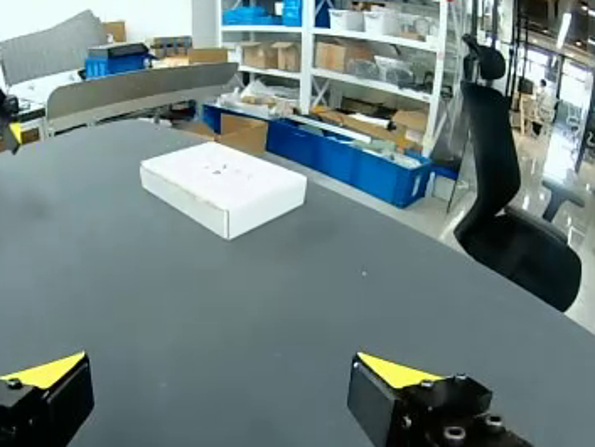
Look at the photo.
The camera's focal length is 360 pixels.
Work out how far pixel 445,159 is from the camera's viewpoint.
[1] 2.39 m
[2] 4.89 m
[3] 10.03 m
[1]

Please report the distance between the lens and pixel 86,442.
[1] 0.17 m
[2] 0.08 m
[1]

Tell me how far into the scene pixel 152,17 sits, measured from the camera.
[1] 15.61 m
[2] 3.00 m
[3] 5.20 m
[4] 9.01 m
[2]

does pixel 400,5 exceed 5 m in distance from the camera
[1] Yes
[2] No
[2]

